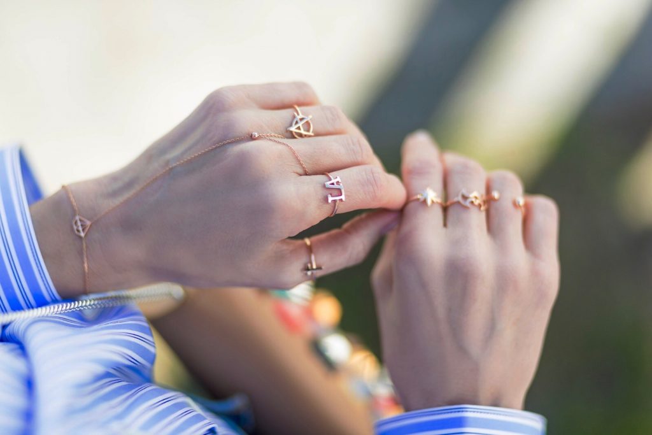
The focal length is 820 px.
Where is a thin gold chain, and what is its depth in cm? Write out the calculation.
Position in the image: (88, 223)
Endpoints: (74, 231), (279, 135)
Apparent size = √((279 - 74)² + (231 - 135)²) = 226 px
True size ≈ 10.6 cm
Distance = focal length · true size / apparent size = 820 · 10.6 / 226 = 38.5 cm
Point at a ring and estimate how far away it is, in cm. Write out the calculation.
Position in the image: (474, 199)
Endpoints: (444, 204), (499, 197)
Apparent size = √((499 - 444)² + (204 - 197)²) = 55 px
True size ≈ 2.8 cm
Distance = focal length · true size / apparent size = 820 · 2.8 / 55 = 41.7 cm
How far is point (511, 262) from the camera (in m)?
0.40
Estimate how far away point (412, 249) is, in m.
0.40
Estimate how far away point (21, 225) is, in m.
0.37
